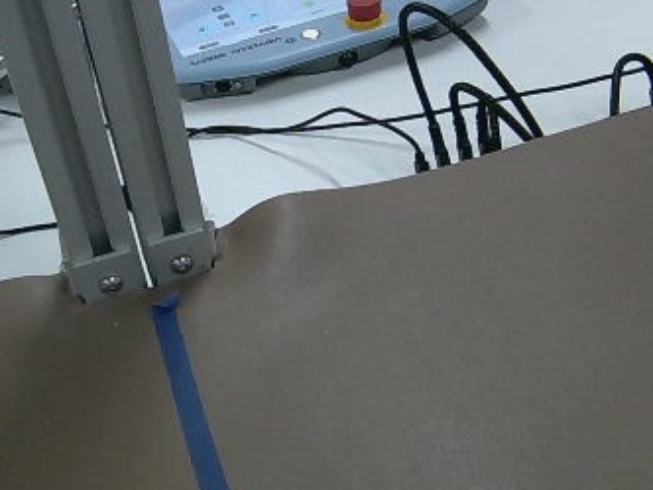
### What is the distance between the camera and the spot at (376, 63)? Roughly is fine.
~30 in

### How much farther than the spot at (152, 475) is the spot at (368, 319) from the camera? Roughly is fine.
~2 in

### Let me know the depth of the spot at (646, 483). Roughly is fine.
~13 in

